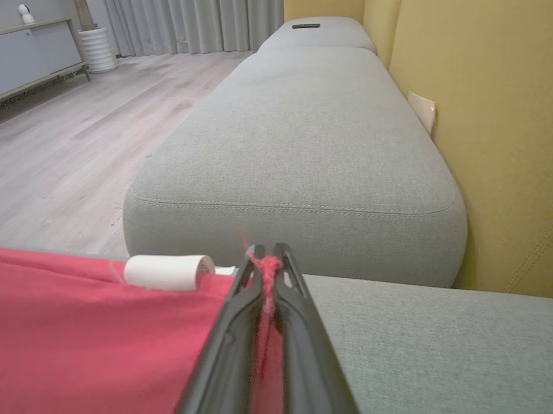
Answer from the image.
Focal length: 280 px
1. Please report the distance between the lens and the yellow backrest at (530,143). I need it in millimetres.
About 341 mm
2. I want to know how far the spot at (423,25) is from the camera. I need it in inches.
About 31.7 in
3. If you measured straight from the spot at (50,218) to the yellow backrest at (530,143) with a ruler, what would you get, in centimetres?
About 125.9 cm
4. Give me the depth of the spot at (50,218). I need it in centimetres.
About 95.6 cm
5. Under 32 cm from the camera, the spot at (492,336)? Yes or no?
Yes
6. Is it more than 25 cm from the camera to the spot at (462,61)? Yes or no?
Yes
